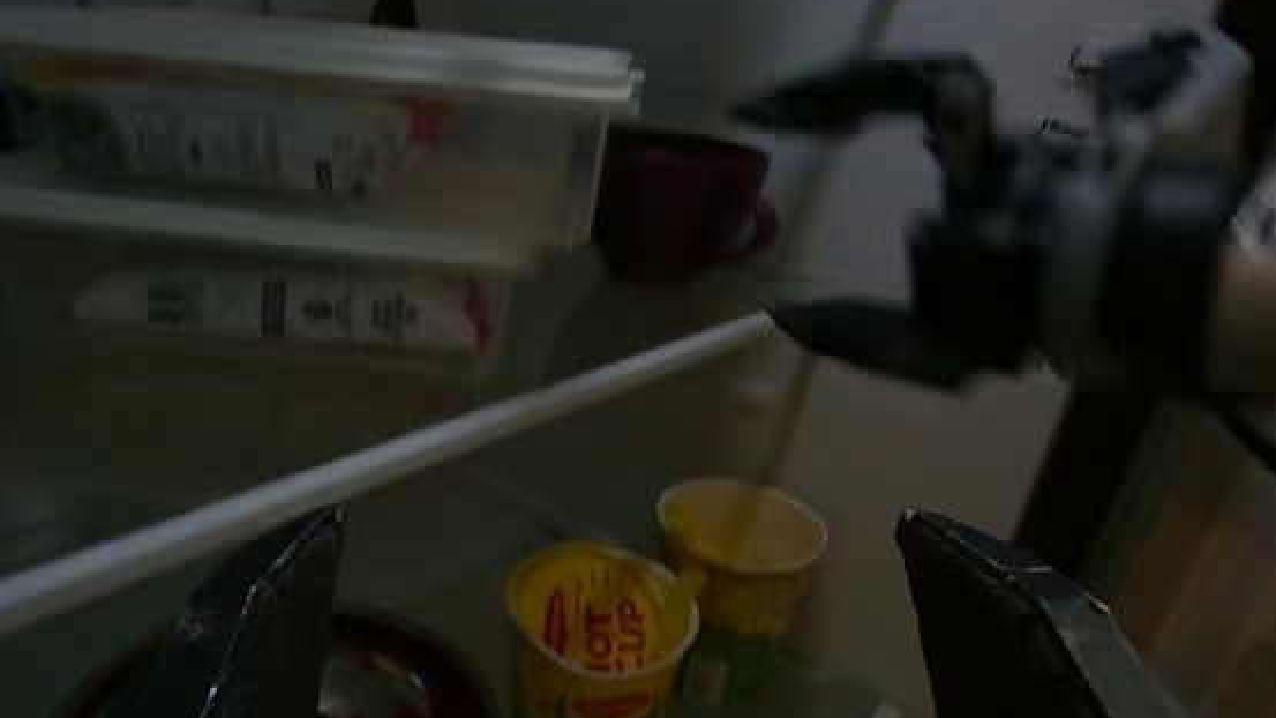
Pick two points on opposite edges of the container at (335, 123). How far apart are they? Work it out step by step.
Physical size ~ 17.5 cm
Endpoints: (11, 91), (601, 150)
Size in pixels = sqrt((601 - 11)**2 + (150 - 91)**2) = 593 px
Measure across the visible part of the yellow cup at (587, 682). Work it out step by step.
Physical size ~ 6.8 cm
Endpoints: (515, 682), (672, 682)
Size in pixels = 672 - 515 = 157 px
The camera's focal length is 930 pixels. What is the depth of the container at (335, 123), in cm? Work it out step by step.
Distance from the camera = focal length * physical size / size in pixels = 930 * 17.5 / 593 = 27.4 cm
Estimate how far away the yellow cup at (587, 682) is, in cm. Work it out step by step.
Distance from the camera = focal length * physical size / size in pixels = 930 * 6.8 / 157 = 40.3 cm
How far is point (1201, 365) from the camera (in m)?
0.224
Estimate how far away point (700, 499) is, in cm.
52.8
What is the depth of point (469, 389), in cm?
31.6
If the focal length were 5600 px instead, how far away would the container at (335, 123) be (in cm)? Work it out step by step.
Distance from the camera = focal length * physical size / size in pixels = 5600 * 17.5 / 593 = 165.3 cm
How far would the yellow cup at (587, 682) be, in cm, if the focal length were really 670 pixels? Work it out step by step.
Distance from the camera = focal length * physical size / size in pixels = 670 * 6.8 / 157 = 29.0 cm
